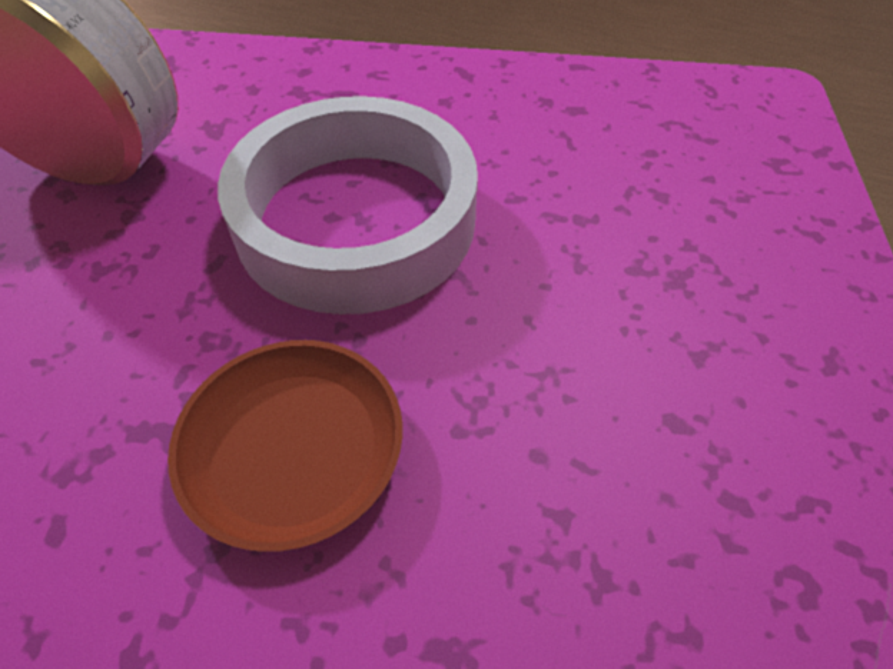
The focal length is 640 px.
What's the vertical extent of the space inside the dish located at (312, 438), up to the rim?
0.8 centimeters.
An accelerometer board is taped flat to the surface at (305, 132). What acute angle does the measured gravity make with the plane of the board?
0 degrees.
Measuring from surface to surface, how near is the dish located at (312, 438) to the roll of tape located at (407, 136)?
1.9 centimeters.
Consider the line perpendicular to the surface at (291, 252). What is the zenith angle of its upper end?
0 degrees.
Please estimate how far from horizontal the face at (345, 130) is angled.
90 degrees.
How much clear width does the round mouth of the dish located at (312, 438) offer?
6.4 centimeters.
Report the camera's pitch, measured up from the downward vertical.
35 degrees.
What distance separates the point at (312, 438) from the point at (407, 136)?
13.3 centimeters.
